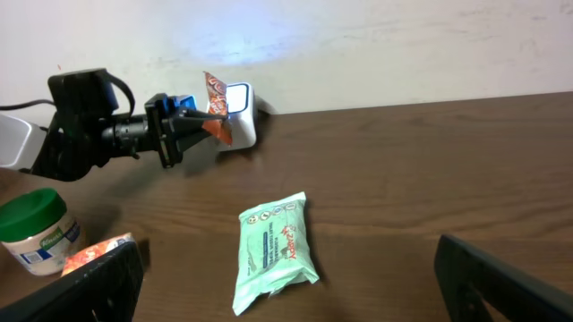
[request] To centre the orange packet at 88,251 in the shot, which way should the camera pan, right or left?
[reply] left
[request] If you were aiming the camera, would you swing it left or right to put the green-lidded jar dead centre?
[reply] left
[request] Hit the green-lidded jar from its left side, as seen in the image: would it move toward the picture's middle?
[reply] yes
